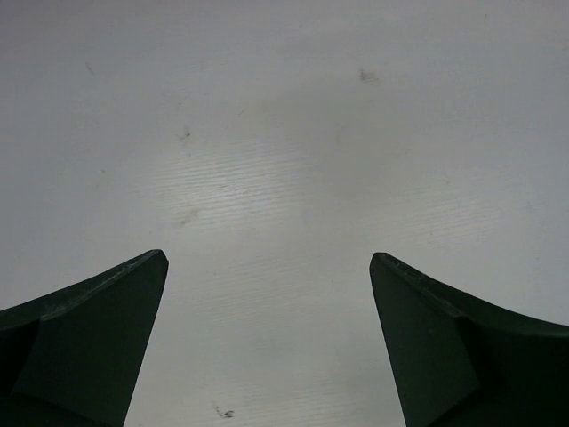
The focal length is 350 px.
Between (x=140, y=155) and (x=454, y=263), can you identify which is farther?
(x=140, y=155)

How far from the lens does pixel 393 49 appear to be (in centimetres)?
35.7

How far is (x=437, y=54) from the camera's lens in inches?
13.93

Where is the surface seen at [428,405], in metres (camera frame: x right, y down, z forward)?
(0.040, 0.050, 0.093)

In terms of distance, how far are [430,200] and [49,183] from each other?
0.386 m

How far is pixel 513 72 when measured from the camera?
34.7cm

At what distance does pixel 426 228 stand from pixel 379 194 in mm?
55

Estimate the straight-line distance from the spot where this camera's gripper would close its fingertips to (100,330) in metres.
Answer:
0.071

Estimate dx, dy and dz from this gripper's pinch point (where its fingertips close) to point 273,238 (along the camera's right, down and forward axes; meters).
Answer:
(-0.002, 0.002, 0.189)

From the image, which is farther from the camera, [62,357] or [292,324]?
[292,324]

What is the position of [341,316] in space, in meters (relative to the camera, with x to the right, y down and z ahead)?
(0.057, 0.091, 0.326)

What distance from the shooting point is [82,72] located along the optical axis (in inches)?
14.59

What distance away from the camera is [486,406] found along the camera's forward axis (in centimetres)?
6.9

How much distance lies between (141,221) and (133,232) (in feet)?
0.046

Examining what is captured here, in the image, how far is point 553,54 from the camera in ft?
1.141

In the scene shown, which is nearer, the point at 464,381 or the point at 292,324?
the point at 464,381

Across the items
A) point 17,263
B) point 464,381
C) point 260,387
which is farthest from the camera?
point 17,263

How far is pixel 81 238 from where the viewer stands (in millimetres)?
348

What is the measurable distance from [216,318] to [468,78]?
347 millimetres

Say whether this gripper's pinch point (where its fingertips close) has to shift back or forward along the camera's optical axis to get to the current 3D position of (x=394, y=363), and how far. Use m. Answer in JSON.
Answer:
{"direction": "back", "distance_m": 0.028}

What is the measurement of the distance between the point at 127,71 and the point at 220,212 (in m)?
0.185

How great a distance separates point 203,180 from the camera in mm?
349

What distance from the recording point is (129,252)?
0.344m

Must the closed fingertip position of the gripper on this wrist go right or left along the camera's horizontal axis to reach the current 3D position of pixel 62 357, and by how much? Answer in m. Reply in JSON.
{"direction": "left", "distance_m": 0.046}

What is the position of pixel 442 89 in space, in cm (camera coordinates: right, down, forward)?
(16.3, -13.1, 34.9)

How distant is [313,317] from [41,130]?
1.124 ft

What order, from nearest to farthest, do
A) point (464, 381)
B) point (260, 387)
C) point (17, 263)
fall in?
point (464, 381) → point (260, 387) → point (17, 263)
